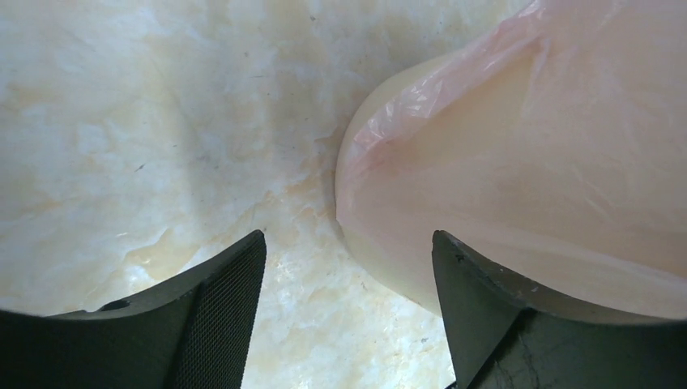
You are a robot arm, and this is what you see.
Input: Left or right of the claw is the pink trash bag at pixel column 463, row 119?
Output: right
Input: What distance separates the pink trash bag from the camera, in inches? Just the number.
Output: 6.6
